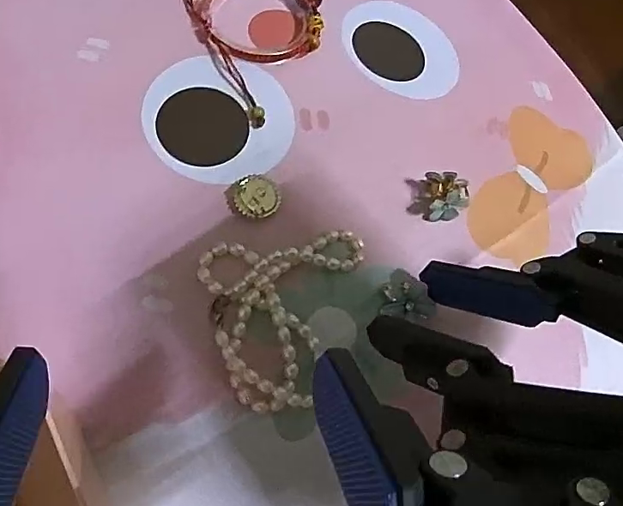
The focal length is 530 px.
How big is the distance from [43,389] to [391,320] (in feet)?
0.41

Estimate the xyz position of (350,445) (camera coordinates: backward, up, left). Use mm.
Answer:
(-97, -37, -9)

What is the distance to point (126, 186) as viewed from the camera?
20.9 cm

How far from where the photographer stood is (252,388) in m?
0.20

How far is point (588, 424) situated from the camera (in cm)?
12.1

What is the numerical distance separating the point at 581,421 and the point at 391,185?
0.14 m

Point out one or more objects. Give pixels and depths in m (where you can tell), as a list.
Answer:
- round gold pendant [252, 194]: 0.217 m
- peach jewelry box [83, 468]
- pearl necklace [268, 305]
- cartoon tablecloth [49, 175]: 0.202 m
- red bracelet [263, 16]

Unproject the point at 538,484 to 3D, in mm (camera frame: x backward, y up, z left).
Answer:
(-114, -56, -59)

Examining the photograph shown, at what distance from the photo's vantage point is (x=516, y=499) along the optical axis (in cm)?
8.0

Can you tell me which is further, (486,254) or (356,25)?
(356,25)

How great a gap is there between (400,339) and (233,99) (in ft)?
0.43

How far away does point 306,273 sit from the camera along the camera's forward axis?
217 millimetres

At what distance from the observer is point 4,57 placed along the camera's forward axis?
214 mm

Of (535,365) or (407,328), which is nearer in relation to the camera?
(407,328)

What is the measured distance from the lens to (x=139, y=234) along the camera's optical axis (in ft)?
0.67

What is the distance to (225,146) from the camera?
22.6 cm

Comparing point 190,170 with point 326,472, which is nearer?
point 326,472

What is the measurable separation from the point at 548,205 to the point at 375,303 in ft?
0.39
